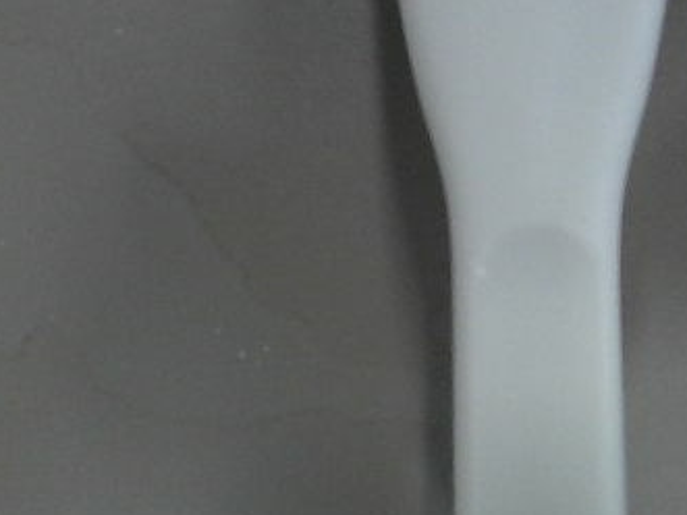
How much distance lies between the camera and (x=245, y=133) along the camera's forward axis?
19.8 cm

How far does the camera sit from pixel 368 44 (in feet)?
0.625

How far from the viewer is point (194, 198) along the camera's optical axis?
0.202m

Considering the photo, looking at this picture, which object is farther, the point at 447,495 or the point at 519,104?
the point at 447,495

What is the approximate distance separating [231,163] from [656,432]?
0.110 metres

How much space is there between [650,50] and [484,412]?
5.9cm

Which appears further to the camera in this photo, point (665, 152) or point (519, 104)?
point (665, 152)

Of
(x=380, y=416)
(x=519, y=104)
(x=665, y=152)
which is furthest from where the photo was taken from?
(x=380, y=416)

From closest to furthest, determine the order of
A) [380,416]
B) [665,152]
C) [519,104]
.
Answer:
1. [519,104]
2. [665,152]
3. [380,416]

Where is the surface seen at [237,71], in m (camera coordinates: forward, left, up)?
(0.194, 0.021, 0.037)

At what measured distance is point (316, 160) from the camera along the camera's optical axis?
19.8 centimetres

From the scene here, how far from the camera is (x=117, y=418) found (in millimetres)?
217

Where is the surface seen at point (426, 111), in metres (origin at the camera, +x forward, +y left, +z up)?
(0.143, -0.012, 0.022)

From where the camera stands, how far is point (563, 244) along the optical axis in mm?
135

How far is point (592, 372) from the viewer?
138 millimetres

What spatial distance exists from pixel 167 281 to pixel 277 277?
23mm

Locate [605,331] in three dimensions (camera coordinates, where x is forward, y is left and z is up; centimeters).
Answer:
(13.8, -3.8, -1.1)

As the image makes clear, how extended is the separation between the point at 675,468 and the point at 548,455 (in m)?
0.085

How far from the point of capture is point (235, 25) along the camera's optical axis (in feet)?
0.630

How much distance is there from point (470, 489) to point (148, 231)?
0.095 m

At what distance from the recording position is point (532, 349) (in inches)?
5.48

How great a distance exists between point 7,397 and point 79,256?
1.46 inches

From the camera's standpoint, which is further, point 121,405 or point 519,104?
point 121,405
